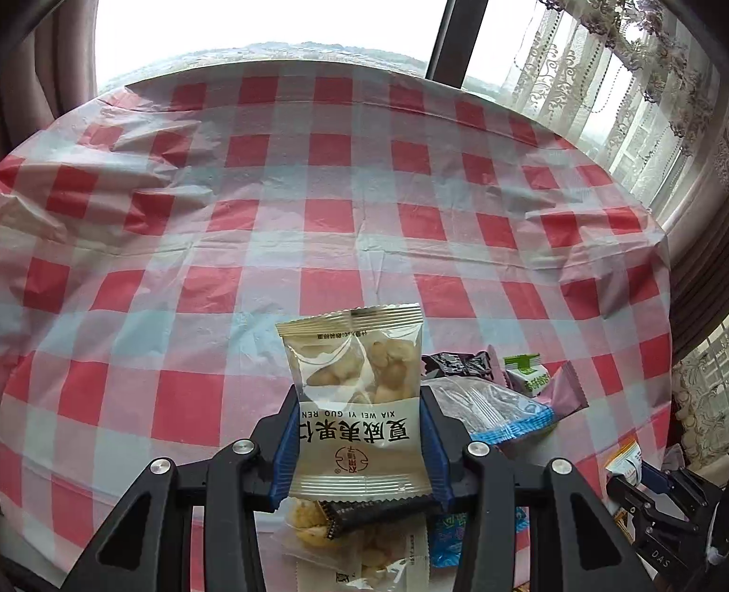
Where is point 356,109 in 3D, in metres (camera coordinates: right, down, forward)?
(-0.010, -0.273, 0.362)

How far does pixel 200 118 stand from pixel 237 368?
1.197 feet

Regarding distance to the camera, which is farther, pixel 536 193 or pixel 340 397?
pixel 536 193

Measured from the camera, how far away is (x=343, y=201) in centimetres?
33.7

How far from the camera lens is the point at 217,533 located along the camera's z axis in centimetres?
3.8

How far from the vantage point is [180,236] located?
0.892ft

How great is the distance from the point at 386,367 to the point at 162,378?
0.18 metres

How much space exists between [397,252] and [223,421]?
0.761 feet

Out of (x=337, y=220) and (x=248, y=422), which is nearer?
(x=248, y=422)

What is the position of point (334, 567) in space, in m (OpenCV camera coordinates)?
(-0.017, 0.156, 0.112)

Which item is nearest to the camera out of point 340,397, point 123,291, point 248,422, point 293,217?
point 340,397

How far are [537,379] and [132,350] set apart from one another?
34.3 centimetres

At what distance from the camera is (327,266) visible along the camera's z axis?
27.9 cm

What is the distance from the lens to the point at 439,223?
0.35 metres

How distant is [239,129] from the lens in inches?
13.06

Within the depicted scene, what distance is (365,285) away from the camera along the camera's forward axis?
272mm

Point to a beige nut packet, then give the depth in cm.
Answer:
(357, 397), 10.1 cm

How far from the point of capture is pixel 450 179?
0.38 meters
